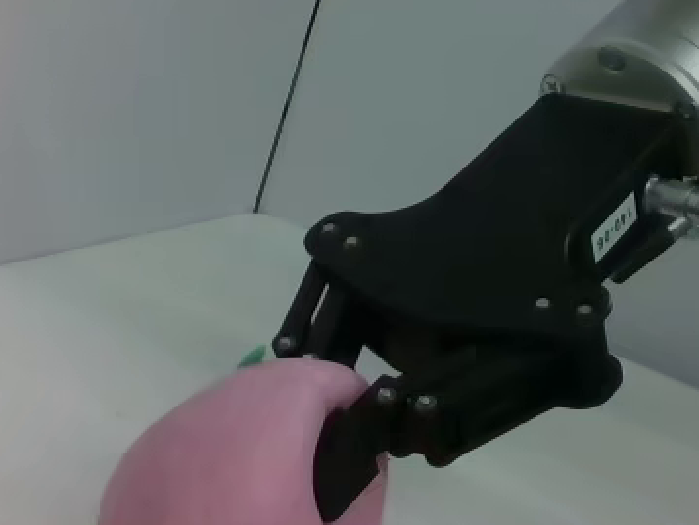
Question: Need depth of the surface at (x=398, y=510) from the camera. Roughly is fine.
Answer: 51 cm.

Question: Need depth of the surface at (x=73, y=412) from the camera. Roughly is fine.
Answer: 51 cm.

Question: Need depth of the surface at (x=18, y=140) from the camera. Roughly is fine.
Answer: 62 cm.

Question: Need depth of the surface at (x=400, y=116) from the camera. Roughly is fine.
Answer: 88 cm.

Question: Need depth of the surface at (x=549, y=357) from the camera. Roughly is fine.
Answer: 26 cm.

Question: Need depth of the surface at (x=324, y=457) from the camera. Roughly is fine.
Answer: 24 cm.

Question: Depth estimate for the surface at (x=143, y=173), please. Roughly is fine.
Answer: 75 cm.

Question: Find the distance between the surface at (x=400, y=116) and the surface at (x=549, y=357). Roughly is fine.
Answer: 64 cm.

